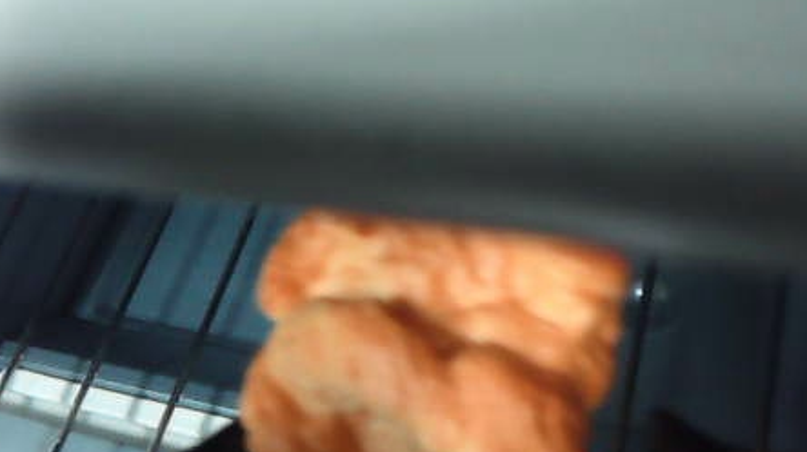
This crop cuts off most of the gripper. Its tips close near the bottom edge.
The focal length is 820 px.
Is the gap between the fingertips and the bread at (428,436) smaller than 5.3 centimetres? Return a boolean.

true

